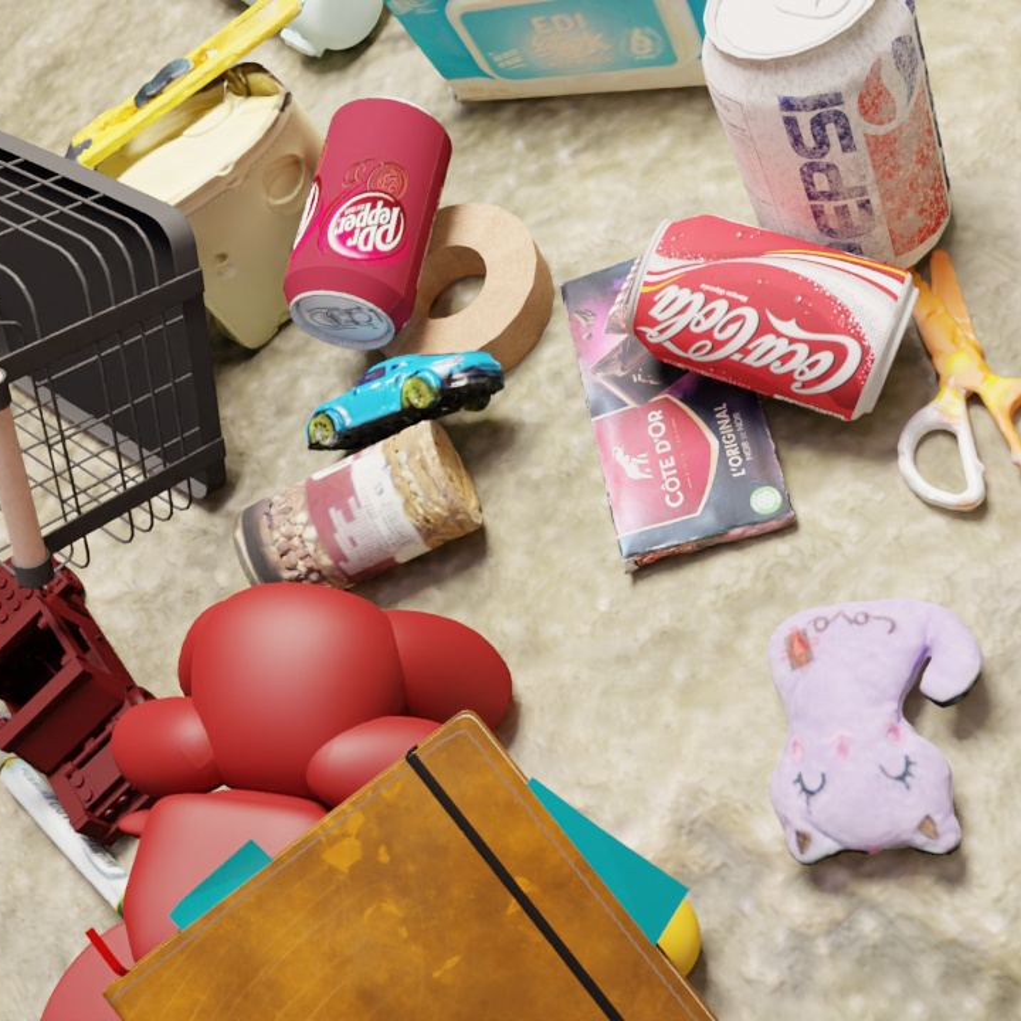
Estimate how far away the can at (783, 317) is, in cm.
54.0
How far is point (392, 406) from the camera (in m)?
0.60
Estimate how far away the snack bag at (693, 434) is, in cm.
58.5
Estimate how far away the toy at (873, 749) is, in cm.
48.0
